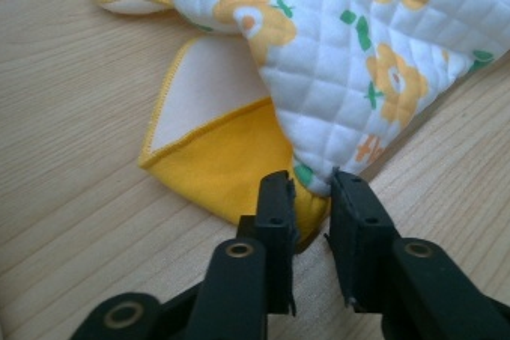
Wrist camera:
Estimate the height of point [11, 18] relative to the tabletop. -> 0.000m
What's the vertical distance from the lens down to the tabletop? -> 0.110m
